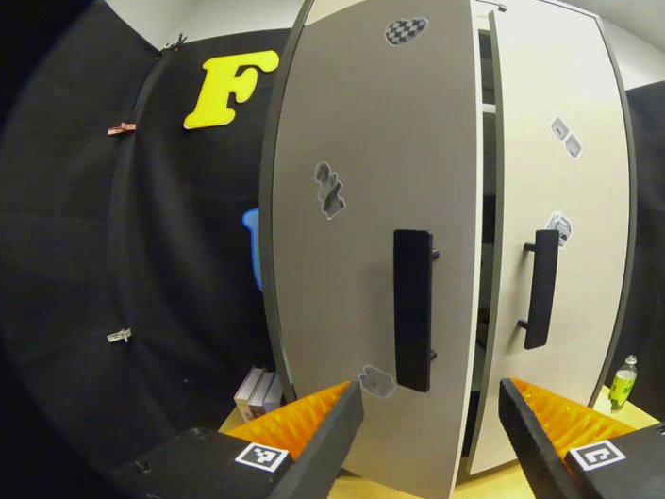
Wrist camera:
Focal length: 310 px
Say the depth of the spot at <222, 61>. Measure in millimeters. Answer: 835 millimeters
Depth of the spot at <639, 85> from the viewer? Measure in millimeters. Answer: 560 millimeters
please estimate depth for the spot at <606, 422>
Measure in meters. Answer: 0.062 meters
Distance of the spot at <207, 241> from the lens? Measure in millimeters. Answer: 907 millimeters
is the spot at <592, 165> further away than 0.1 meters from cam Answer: Yes
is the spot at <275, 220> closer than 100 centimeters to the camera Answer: Yes
